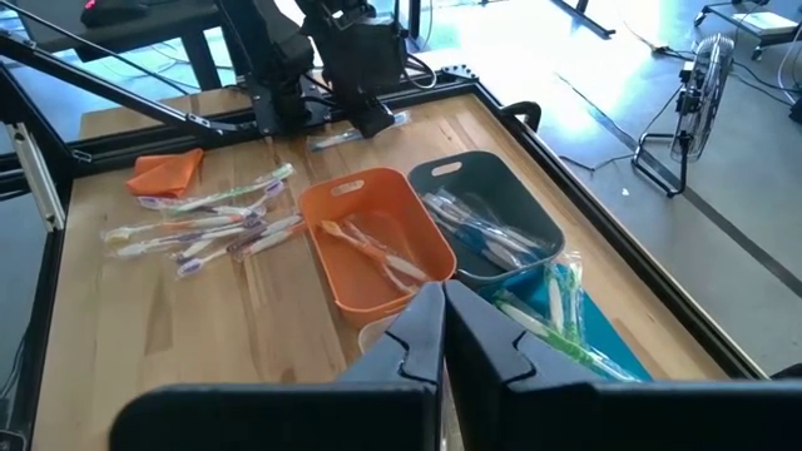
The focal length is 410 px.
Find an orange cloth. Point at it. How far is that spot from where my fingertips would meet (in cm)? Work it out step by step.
Where the fingertips would meet: at (448, 295), depth ≈ 10.9 cm
Orange cloth: at (163, 171), depth ≈ 63.3 cm
Ahead = object depth − fingertip depth = 63.3 − 10.9 = 52.4 cm
Right of the fingertips ≈ -39.5 cm
Down from the fingertips ≈ -10.4 cm
Distance = √(ahead² + right² + down²) = √(52.4² + (-39.5)² + (-10.4)²) = 66.4 cm
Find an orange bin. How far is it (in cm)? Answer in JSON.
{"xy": [371, 198], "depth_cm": 58.8}
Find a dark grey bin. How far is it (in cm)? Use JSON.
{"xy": [483, 182], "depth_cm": 62.0}
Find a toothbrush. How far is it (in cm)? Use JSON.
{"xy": [366, 248], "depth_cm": 54.4}
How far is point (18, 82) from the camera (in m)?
0.55
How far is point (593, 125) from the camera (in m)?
2.19
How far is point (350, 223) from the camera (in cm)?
58.4
